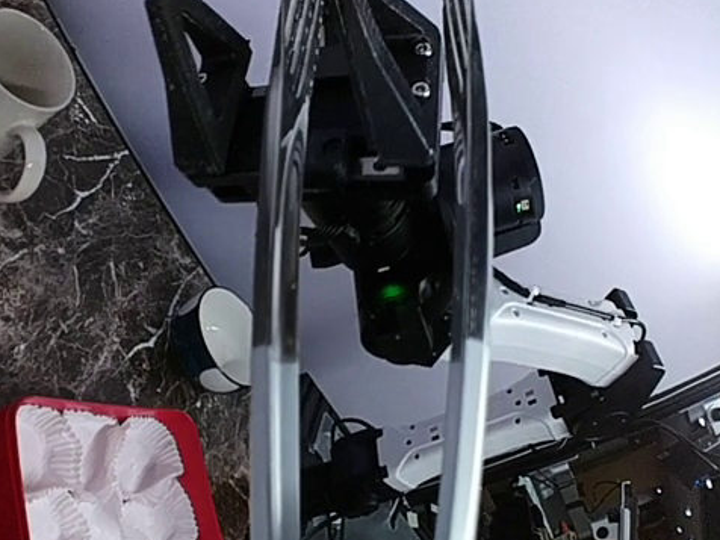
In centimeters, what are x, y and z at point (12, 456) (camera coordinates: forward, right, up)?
(25.7, -21.5, -11.4)

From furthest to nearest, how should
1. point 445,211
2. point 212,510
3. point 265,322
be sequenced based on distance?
point 212,510 > point 445,211 > point 265,322

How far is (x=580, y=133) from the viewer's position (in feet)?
1.971

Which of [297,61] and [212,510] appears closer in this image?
[297,61]

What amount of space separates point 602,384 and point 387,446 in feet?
0.767

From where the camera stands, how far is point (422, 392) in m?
0.793

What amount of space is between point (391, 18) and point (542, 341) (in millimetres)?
269

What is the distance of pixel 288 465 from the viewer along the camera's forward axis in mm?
67

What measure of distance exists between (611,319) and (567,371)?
0.195 ft

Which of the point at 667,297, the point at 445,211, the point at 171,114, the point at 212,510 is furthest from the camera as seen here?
the point at 667,297

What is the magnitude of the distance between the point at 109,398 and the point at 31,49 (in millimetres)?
304

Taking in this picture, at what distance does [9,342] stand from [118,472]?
14.1 centimetres

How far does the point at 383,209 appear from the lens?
0.809 ft

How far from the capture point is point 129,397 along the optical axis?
0.439 m

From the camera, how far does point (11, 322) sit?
350 mm

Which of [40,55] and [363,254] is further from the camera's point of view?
[40,55]

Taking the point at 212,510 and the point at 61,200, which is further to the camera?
the point at 61,200

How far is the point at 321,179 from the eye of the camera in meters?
0.201

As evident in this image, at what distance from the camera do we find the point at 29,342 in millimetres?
360

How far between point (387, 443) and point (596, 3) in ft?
1.878

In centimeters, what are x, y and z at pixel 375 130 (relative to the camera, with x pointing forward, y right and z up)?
(17.3, 0.6, 4.7)

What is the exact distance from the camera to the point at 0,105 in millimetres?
267

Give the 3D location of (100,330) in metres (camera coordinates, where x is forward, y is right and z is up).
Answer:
(0.442, -0.242, -0.055)
